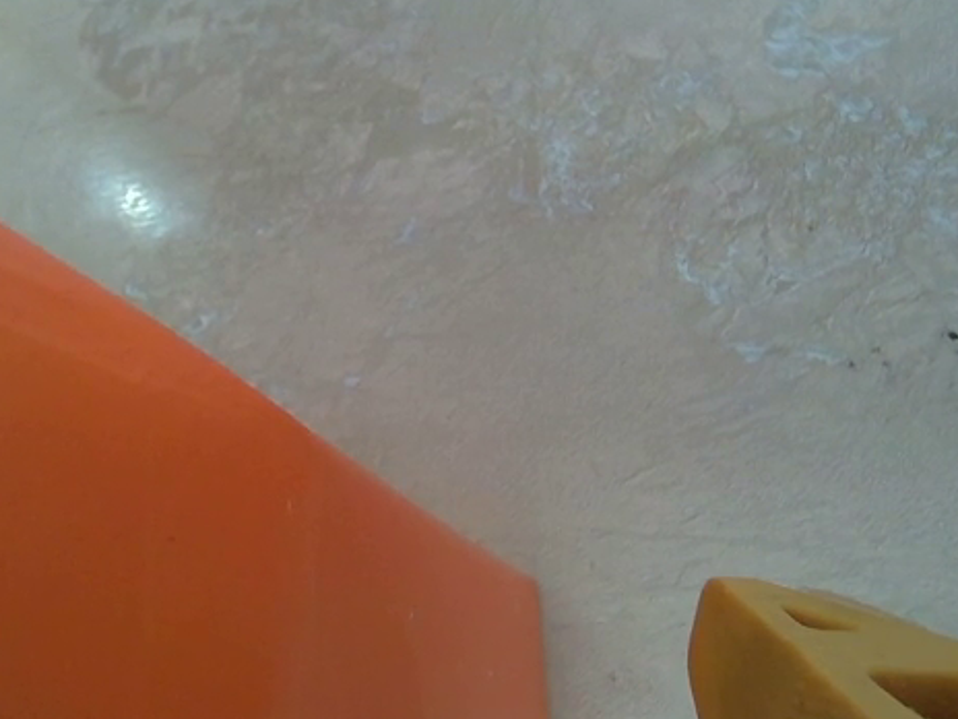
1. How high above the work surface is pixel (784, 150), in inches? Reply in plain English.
Its height is 0.0 in.
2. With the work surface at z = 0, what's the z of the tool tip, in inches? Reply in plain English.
I'd estimate 5.4 in.
